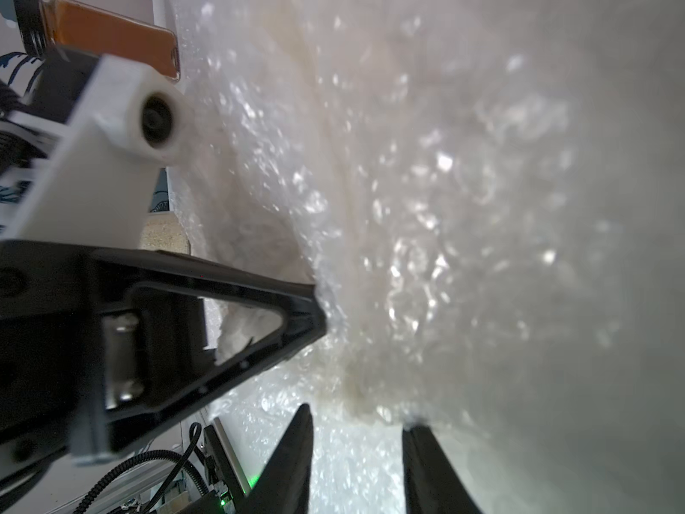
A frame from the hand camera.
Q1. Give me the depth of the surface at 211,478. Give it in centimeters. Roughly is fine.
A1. Roughly 37 cm.

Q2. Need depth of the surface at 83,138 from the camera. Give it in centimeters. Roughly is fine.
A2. Roughly 10 cm.

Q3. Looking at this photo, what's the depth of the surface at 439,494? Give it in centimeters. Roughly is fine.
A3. Roughly 6 cm.

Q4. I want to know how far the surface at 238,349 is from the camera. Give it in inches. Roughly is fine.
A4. Roughly 5 in.

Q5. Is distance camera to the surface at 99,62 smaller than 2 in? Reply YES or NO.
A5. NO.

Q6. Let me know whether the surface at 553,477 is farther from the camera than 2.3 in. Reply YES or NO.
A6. YES.

